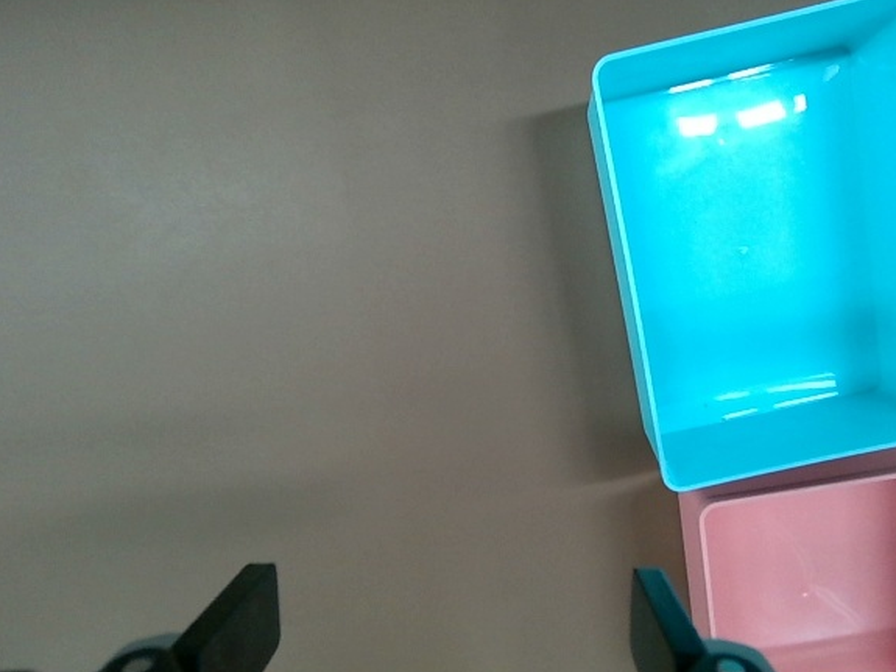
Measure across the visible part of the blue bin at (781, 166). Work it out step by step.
Real size ≈ 31.7 cm
Edges: (763, 18), (842, 456)
Apparent size = √((842 − 763)² + (456 − 18)²) = 445 px
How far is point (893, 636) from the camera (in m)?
0.599
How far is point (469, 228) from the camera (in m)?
0.517
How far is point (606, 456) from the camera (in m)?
0.559
